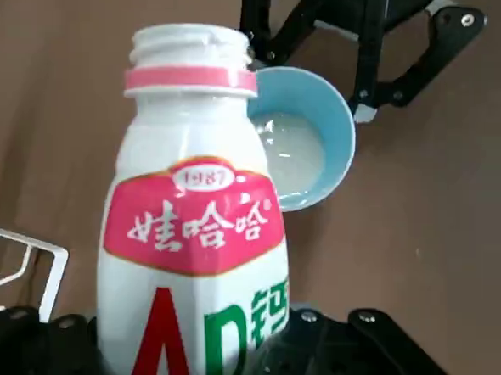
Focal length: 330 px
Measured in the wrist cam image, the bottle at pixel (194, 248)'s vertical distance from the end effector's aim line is 1.6 in up.
